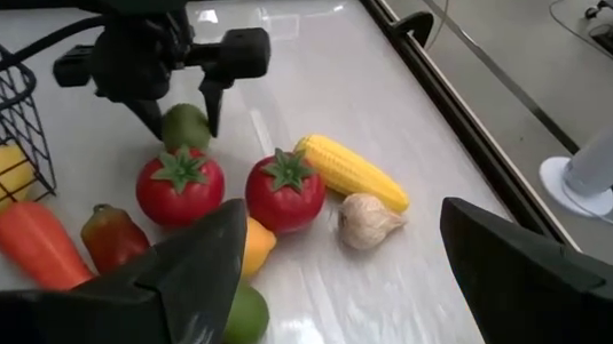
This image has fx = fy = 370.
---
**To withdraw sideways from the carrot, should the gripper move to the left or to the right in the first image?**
right

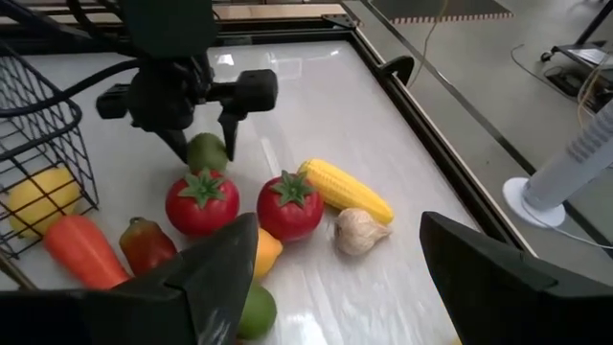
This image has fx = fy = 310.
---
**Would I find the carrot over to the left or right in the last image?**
left

